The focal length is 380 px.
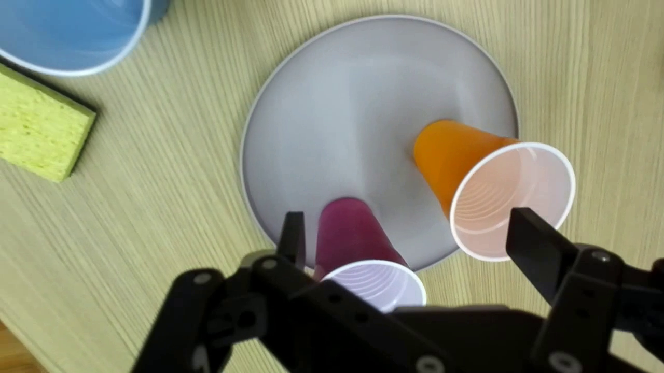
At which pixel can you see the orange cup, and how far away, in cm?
(445, 155), 28.8 cm

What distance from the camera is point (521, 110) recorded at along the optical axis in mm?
364

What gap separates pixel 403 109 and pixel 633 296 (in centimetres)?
25.8

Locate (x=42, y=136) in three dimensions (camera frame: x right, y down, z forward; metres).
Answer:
(-0.233, -0.040, 0.304)

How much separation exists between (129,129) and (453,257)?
1.161 ft

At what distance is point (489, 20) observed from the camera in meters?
0.32

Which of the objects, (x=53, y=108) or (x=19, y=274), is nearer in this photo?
(x=53, y=108)

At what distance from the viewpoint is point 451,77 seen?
337mm

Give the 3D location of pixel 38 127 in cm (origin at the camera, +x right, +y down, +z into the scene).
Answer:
(-23.4, -4.7, 30.1)

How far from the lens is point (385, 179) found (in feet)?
1.23

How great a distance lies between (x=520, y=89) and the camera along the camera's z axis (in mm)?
355

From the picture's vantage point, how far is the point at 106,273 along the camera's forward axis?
15.42 inches

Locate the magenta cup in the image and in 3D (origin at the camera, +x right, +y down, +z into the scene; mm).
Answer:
(353,236), at (15, 39, 300)

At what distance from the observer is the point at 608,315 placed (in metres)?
0.09

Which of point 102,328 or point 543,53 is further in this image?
point 102,328

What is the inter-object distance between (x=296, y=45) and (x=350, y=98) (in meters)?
0.06

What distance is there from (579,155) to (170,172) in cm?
40.6

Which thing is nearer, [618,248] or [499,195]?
[499,195]

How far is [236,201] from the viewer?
0.37 m
